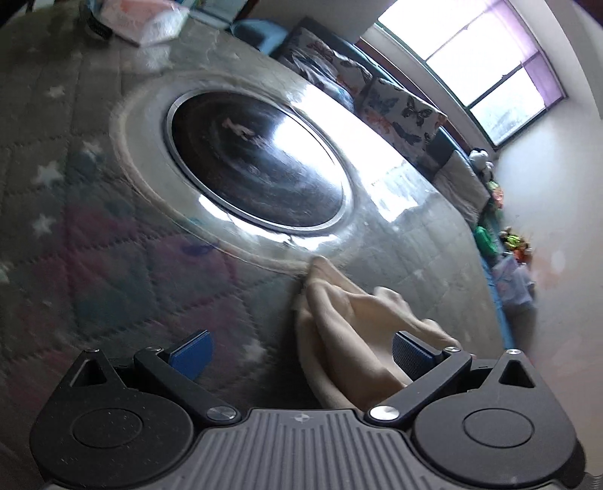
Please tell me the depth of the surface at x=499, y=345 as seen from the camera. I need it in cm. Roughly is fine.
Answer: 47cm
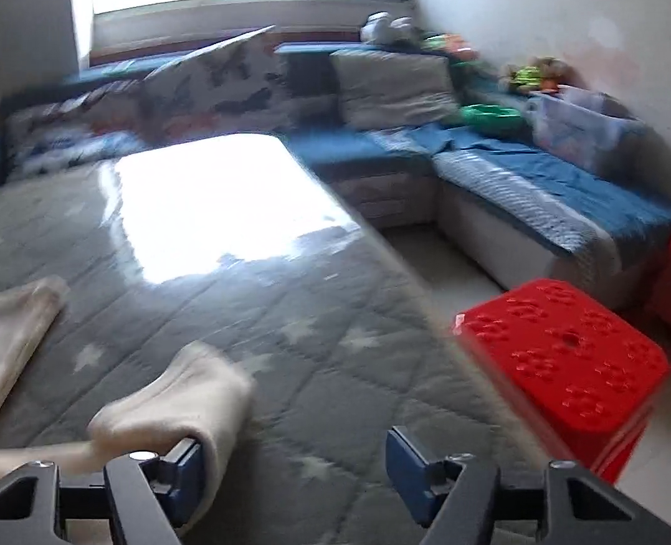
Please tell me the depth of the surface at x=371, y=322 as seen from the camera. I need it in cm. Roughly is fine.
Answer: 28cm
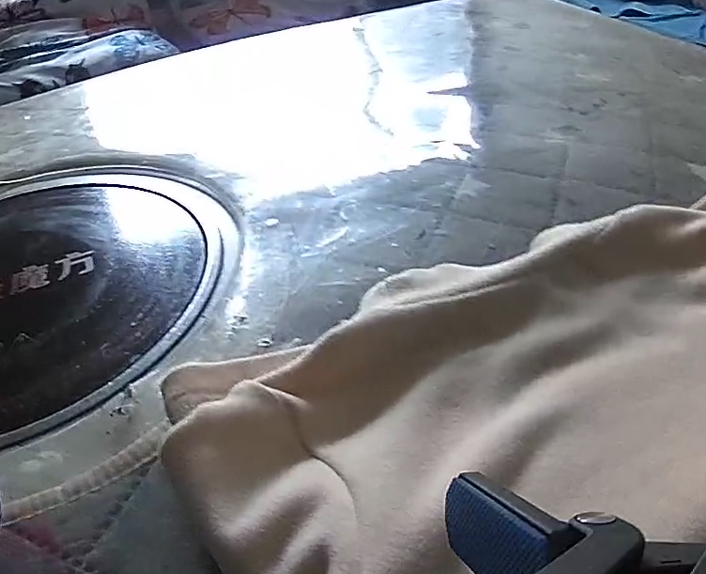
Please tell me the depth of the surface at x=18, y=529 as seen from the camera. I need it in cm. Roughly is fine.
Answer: 19cm
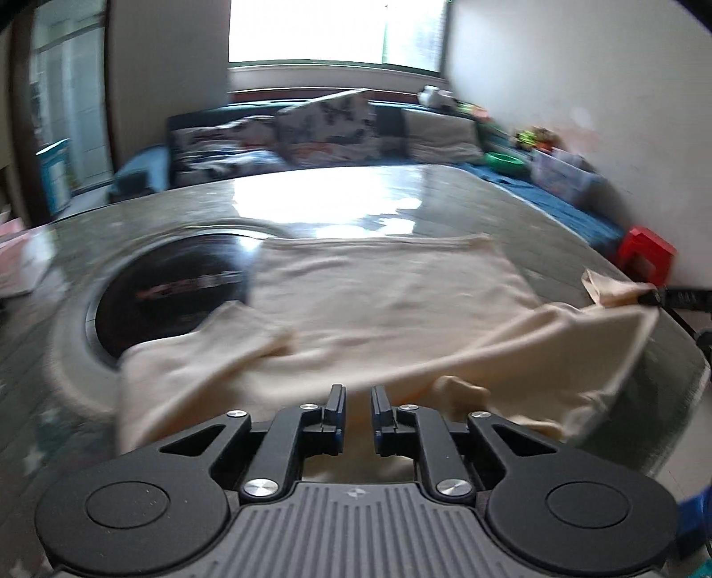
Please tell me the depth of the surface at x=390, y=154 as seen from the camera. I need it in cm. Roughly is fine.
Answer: 205cm
